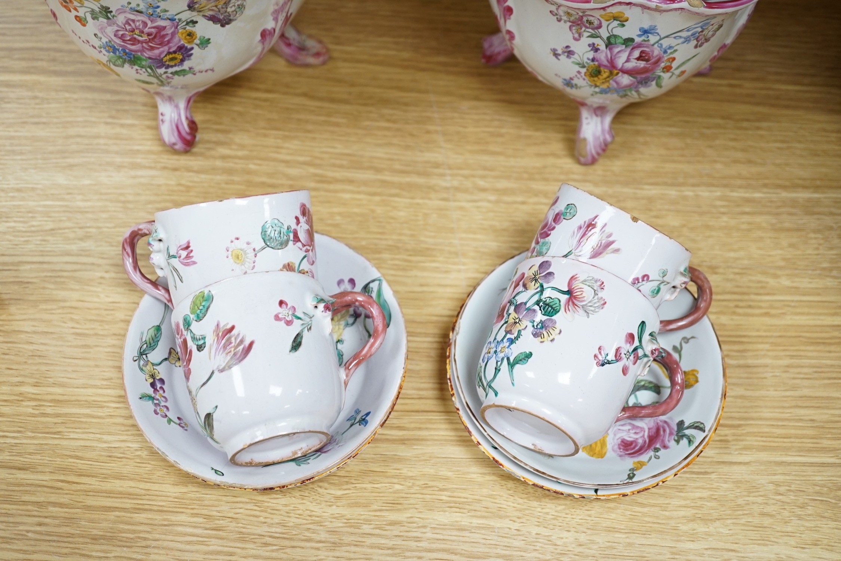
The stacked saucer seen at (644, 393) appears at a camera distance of 0.507 meters.
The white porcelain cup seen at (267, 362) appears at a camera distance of 0.440 meters.
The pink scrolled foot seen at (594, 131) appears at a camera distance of 0.571 meters.
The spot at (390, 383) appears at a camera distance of 0.474 meters.
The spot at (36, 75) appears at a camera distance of 0.595 meters.
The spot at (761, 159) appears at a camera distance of 0.600 meters.
